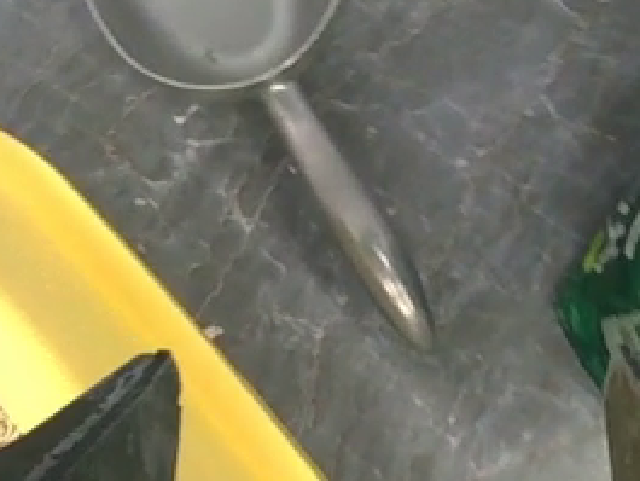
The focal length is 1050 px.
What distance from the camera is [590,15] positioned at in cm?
37.2

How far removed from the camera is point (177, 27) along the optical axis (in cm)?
37.1

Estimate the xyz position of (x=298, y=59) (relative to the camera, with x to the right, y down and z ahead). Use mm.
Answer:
(-6, -57, 331)

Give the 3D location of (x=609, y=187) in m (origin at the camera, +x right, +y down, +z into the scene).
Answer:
(0.104, -0.019, 0.366)

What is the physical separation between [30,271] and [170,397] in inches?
4.35

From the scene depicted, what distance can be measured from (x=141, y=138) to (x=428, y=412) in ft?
0.450

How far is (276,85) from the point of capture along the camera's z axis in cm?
33.6

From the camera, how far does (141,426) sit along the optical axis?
0.129 metres

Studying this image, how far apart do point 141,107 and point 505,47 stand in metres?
0.130

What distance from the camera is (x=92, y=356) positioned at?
0.237m

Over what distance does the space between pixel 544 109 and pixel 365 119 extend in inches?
2.52

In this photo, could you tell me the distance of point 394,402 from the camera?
0.359 meters

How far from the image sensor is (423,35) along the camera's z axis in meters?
0.371

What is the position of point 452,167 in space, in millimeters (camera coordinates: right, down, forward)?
(47, -26, 367)

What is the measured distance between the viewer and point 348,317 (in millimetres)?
362

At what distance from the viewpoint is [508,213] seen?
365 mm
